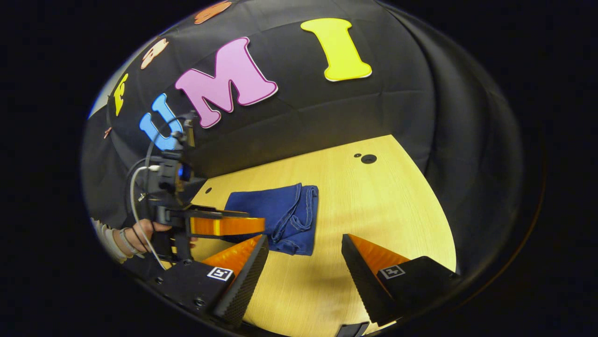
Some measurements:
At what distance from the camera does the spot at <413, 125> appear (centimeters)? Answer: That's 45.9 centimetres.
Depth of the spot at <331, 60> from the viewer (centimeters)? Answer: It's roughly 33.2 centimetres from the lens.
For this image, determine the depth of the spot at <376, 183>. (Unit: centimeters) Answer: It's 36.8 centimetres away.
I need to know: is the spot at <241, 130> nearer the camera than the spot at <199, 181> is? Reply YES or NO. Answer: YES.
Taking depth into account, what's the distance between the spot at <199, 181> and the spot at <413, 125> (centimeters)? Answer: About 128.8 centimetres.
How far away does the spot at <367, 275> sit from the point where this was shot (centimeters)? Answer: It's about 7.0 centimetres away.
